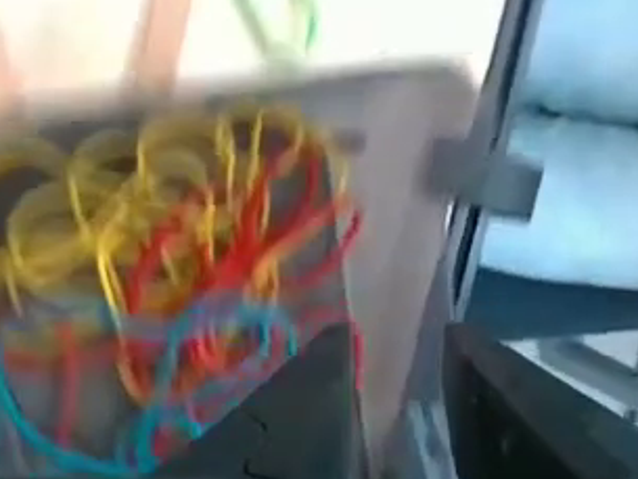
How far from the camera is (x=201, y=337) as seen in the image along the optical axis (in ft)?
0.76

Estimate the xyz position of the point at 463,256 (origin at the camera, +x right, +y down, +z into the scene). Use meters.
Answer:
(0.062, 0.007, 0.287)

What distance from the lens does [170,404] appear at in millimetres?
229

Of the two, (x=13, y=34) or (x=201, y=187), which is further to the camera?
(x=201, y=187)

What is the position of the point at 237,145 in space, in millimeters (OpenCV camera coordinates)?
(-27, -31, 228)

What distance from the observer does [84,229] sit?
8.09 inches

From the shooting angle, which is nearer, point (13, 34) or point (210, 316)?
point (13, 34)

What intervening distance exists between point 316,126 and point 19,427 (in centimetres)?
13.7

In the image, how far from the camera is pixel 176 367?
228mm

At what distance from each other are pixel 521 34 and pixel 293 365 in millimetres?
241

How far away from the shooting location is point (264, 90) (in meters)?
0.23

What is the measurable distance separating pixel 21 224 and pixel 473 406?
0.15m

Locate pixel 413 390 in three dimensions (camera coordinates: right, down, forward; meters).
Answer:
(0.040, 0.063, 0.285)

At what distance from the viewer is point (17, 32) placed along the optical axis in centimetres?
19.2

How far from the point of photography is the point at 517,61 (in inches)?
11.35

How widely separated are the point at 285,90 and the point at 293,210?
42mm

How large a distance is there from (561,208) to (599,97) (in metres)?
0.11

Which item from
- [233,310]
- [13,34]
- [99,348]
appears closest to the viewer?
[13,34]

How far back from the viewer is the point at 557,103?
0.64 m

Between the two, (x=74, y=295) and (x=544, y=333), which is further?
(x=544, y=333)

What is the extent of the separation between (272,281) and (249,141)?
5.0 cm

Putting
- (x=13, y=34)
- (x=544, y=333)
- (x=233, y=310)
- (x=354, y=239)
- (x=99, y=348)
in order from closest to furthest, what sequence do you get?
(x=13, y=34), (x=99, y=348), (x=233, y=310), (x=354, y=239), (x=544, y=333)

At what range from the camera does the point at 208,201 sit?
0.731 feet
